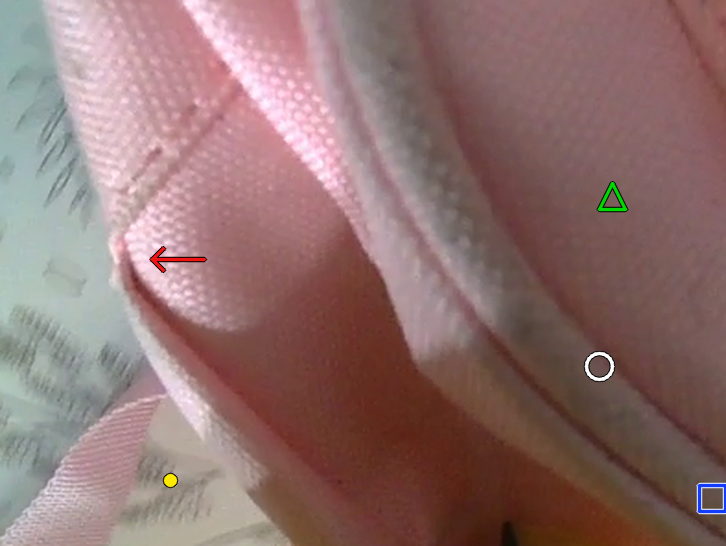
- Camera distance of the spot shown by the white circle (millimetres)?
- 57 mm
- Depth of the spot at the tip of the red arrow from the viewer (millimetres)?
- 68 mm
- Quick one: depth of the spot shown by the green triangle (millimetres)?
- 59 mm
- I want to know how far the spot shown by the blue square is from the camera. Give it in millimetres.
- 58 mm
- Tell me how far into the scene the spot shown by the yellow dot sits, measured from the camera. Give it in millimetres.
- 163 mm
